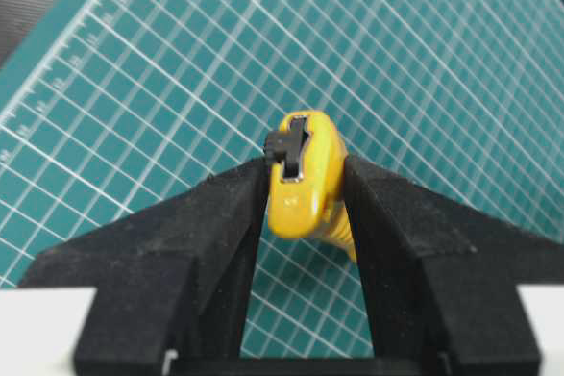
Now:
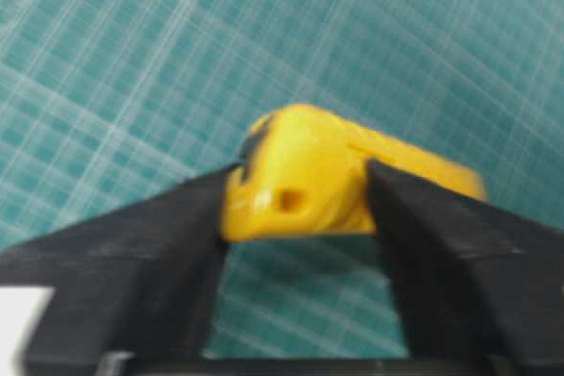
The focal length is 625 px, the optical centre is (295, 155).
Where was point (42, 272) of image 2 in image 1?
on the gripper
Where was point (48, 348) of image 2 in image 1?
on the gripper
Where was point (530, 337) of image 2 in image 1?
on the gripper
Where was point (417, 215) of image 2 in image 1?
on the gripper
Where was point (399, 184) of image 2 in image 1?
on the gripper
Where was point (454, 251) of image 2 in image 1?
on the gripper
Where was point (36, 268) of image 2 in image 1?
on the gripper
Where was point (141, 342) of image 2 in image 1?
on the gripper
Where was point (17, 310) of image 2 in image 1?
on the gripper
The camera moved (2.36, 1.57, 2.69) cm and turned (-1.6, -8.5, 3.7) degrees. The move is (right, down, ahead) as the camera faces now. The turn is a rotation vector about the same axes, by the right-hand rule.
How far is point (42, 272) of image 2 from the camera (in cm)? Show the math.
Match in image 1: it moves with the camera, so can't triangulate
Depth by eye ≈ 7.8 cm
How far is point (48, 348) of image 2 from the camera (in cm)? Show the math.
Match in image 1: it moves with the camera, so can't triangulate
Depth by eye ≈ 7.5 cm
